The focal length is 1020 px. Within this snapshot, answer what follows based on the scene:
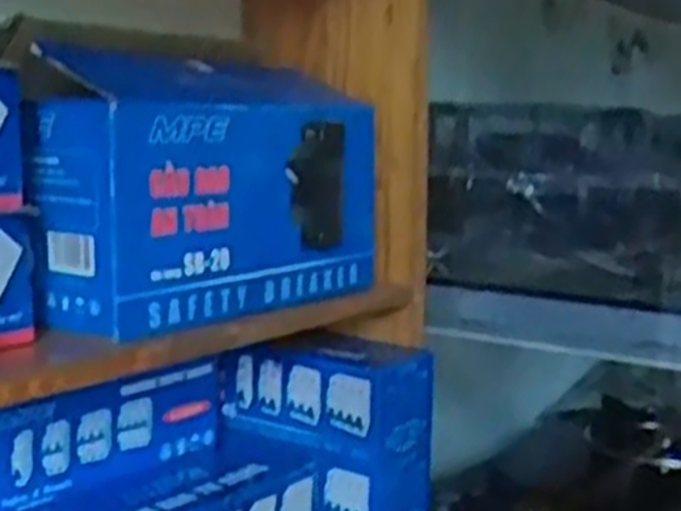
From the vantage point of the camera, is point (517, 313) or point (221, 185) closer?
point (221, 185)

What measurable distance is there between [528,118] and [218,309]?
0.451 meters

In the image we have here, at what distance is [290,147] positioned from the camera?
0.785 m

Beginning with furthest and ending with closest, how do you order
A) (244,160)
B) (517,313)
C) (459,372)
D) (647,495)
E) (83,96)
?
(459,372) → (647,495) → (517,313) → (244,160) → (83,96)

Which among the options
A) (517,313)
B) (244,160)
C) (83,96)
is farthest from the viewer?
(517,313)

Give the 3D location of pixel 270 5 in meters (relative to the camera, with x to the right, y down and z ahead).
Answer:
(-0.070, -0.253, 1.035)

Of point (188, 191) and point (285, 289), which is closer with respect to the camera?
point (188, 191)

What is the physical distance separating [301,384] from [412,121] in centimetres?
25.5

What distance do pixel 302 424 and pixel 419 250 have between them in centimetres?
19.1

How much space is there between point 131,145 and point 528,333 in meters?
0.402

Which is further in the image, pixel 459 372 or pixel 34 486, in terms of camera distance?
pixel 459 372

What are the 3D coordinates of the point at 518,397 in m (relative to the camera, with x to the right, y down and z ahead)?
(0.281, 0.223, 1.608)

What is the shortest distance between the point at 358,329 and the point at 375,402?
0.441 feet

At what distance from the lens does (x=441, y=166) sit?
981 millimetres

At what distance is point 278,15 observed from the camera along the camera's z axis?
103.5cm

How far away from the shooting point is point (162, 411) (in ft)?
2.698

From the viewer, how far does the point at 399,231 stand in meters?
0.929

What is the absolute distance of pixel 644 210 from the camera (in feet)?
2.870

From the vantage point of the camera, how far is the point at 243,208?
2.438 ft

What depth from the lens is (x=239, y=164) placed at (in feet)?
2.425

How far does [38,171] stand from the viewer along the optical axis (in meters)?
0.686

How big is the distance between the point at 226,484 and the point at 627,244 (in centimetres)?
43.2

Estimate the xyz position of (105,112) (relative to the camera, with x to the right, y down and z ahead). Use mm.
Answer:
(-150, -91, 653)
